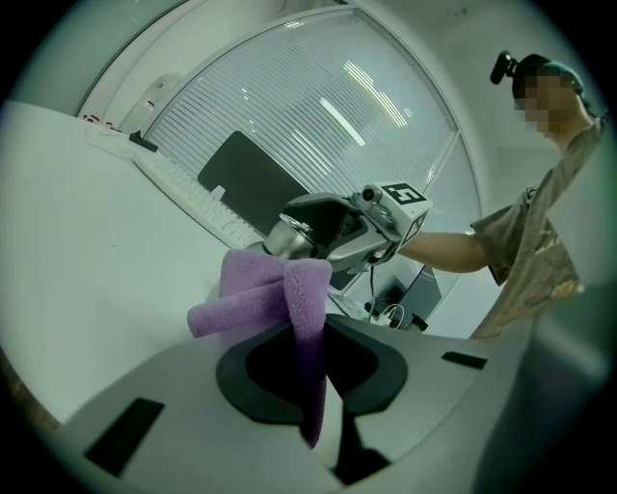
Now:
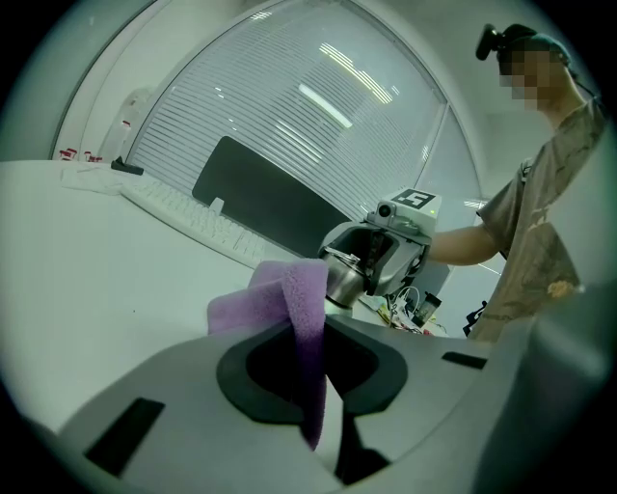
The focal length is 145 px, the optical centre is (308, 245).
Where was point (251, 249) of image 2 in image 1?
[238, 234]
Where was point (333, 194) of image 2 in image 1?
hidden
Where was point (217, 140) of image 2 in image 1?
[230, 133]
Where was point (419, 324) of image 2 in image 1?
hidden
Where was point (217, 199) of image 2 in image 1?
[219, 187]
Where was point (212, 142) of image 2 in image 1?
[226, 135]
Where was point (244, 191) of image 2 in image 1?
[246, 184]
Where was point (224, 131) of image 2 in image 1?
[238, 127]
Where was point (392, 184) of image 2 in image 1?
hidden
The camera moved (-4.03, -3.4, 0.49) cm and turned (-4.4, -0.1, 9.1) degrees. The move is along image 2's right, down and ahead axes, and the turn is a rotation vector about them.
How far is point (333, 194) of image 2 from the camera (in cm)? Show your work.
Match in image 1: hidden, so can't triangulate
Depth ≈ 61.0 cm
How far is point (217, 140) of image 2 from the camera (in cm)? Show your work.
Match in image 1: (230, 133)
Lens distortion: too large to triangulate
Depth ≈ 40.9 cm
